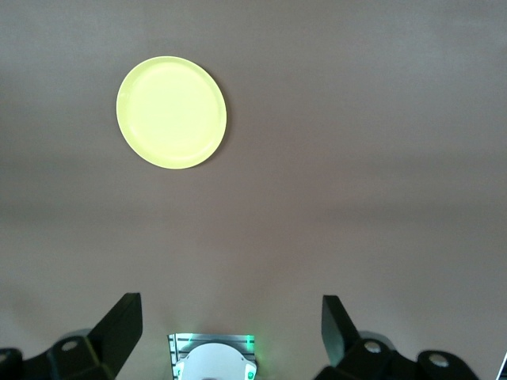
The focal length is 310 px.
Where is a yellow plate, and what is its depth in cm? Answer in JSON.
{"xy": [171, 114], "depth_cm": 52.8}
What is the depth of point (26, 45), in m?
0.499
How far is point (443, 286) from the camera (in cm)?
63.6
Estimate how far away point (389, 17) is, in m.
0.474
